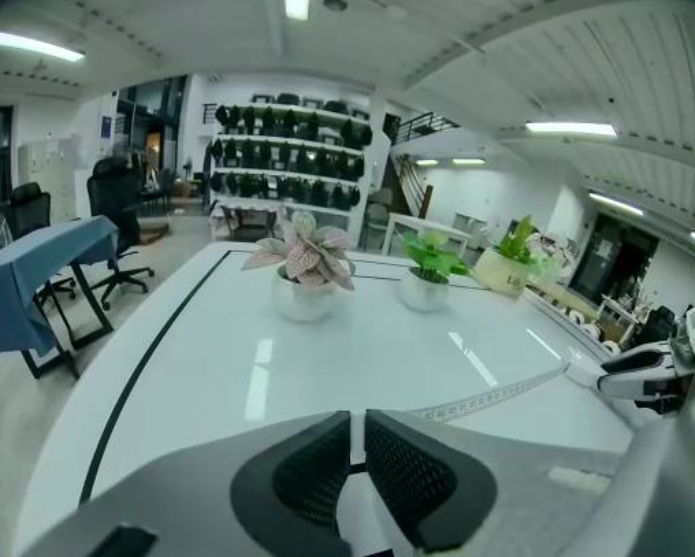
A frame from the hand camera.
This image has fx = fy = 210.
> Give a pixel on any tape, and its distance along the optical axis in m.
<498, 396>, 0.137 m
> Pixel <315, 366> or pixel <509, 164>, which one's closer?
pixel <315, 366>
